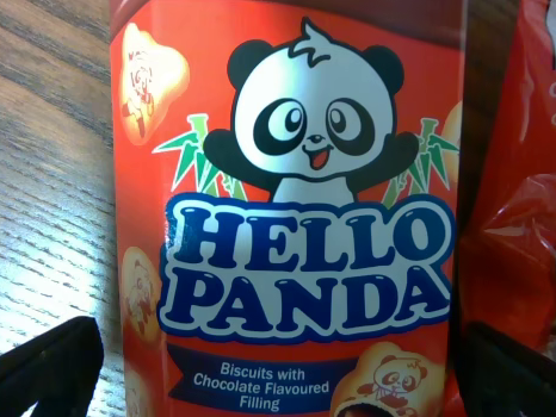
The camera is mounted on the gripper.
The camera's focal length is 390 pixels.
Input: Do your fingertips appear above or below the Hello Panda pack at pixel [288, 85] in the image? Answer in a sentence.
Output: In the image, the fingertips are below the Hello Panda pack at pixel [288, 85].
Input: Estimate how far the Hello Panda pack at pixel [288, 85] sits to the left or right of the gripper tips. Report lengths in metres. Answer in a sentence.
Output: I'd say 0.003 m to the right.
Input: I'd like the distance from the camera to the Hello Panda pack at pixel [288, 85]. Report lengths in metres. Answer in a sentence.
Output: The Hello Panda pack at pixel [288, 85] sits about 0.070 m away.
